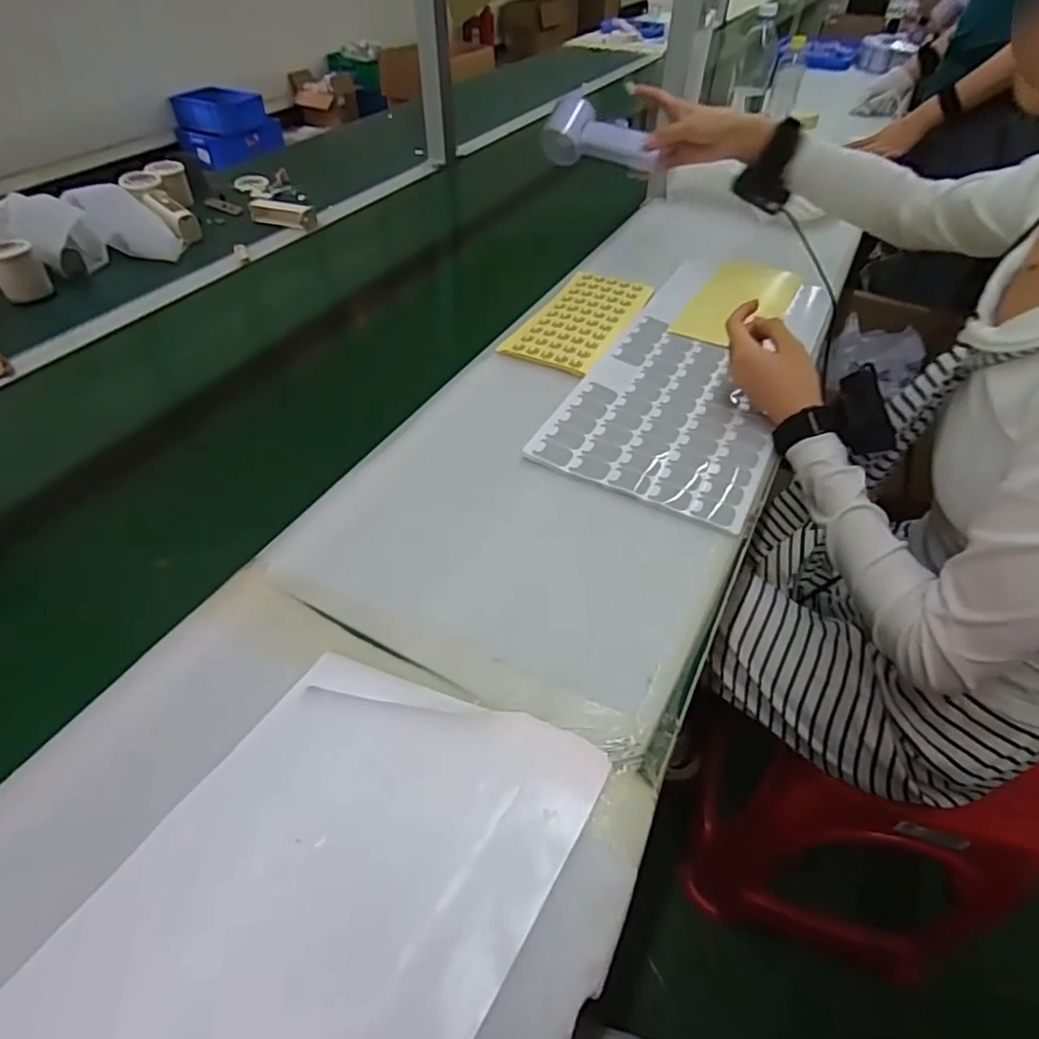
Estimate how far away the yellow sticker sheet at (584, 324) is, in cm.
71.0
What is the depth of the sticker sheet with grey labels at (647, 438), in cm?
59.2
